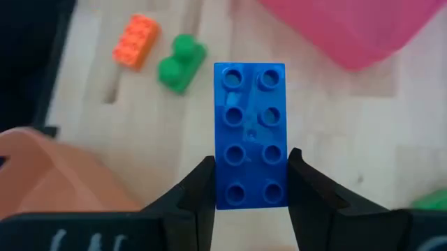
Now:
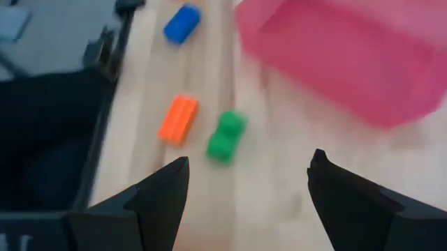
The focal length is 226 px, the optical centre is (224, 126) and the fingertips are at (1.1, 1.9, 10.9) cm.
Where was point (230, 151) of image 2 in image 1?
[182, 78]
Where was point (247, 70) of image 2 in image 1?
out of view
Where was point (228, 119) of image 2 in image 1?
[183, 42]
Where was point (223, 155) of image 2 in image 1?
[172, 82]
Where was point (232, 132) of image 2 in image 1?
[185, 58]
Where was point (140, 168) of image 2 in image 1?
[95, 94]
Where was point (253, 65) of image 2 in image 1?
out of view
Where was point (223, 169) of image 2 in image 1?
[175, 98]
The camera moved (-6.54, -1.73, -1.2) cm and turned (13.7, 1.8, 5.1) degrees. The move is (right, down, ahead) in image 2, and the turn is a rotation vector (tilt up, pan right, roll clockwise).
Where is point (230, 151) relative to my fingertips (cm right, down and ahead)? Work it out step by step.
Same point in image 1: (182, 78)
Lens distortion: small
Corrected for the turn = (182, 78) rotated by (-13.7, -1.8, -5.1) degrees = (174, 137)
Shift in x = 174 − 230 = -56 px
Pixels from centre = 174 − 224 = -50 px
Depth = (focal length × move right − pixels from centre × move ahead) ÷ shift = (226 × (-6.54) − (-50) × (-1.2)) ÷ (-56) = (-1478.04 − 60) ÷ (-56) = -1538.04 ÷ (-56) = 27.5 cm
Right of the camera = (x − centre x) × depth ÷ focal length = (230 − 224) × 27.5 ÷ 226 = 0.7 cm
Down from the camera = (y − centre y) × depth ÷ focal length = (151 − 126) × 27.5 ÷ 226 = 3.0 cm
From the fingertips = (right, down, depth) − fingertips = (0.7, 3.0, 27.5) − (1.1, 1.9, 10.9) = (-0.4, 1.1, 16.6) cm
Between the fingers? no
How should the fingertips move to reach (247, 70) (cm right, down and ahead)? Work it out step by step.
Same point in image 1: out of view, so can't triangulate
Depth ≈ 34.1 cm
Right of the camera = (x − centre x) × depth ÷ focal length = (247 − 224) × 34.1 ÷ 226 = 3.5 cm
Down from the camera = (y − centre y) × depth ÷ focal length = (70 − 126) × 34.1 ÷ 226 = -8.4 cm
From the fingertips = (right, down, depth) − fingertips = (3.5, -8.4, 34.1) − (1.1, 1.9, 10.9) = (2.4, -10.3, 23.2) cm
Between the fingers? no
